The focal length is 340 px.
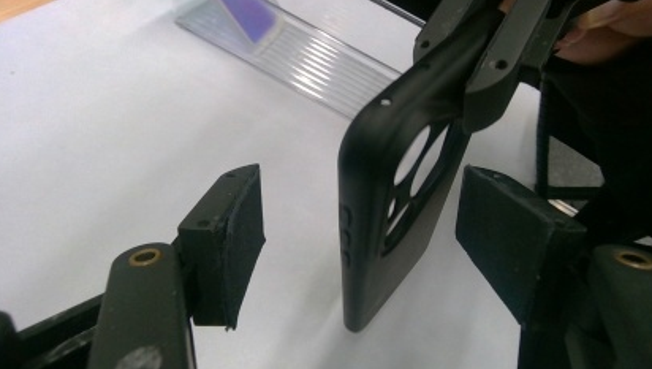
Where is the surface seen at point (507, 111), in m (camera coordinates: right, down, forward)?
(0.223, -0.090, 0.422)

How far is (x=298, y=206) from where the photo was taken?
0.274 m

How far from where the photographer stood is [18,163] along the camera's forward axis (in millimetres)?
233

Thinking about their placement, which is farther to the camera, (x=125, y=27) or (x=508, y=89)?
(x=125, y=27)

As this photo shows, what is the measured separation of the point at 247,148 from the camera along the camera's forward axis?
29.1 centimetres

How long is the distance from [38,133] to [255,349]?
8.61 inches

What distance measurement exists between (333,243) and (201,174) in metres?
0.114

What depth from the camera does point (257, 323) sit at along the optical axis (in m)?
0.220

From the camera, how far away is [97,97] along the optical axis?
27.7 cm

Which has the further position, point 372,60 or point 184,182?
point 372,60

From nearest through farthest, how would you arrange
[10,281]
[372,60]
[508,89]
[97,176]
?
1. [508,89]
2. [10,281]
3. [97,176]
4. [372,60]

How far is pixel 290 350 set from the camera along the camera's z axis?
217mm

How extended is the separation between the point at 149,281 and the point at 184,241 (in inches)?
0.43

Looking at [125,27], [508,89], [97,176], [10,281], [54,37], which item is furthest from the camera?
[125,27]

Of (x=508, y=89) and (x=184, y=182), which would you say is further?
(x=184, y=182)

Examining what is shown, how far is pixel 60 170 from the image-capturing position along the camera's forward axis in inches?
9.37

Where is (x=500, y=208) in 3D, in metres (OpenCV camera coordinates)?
(0.044, 0.006, 0.087)

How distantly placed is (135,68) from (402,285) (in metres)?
0.292

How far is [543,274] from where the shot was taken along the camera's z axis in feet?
0.230

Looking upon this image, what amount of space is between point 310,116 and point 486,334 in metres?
0.237

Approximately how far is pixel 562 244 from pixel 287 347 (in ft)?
0.622

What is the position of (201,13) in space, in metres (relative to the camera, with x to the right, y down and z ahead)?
(-0.131, -0.179, 0.359)

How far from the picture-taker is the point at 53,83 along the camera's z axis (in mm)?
273
